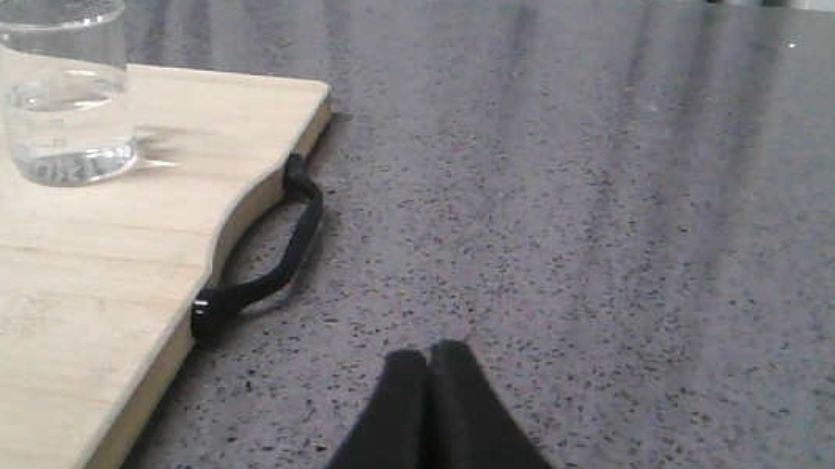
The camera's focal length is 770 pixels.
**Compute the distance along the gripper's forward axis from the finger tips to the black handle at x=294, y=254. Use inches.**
I'd say 5.5 in.

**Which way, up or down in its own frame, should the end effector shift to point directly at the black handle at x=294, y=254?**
It's down.

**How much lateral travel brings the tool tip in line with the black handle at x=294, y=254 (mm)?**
My estimate is 45 mm left.

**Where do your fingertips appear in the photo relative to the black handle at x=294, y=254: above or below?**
The fingertips appear below the black handle at x=294, y=254 in the photo.

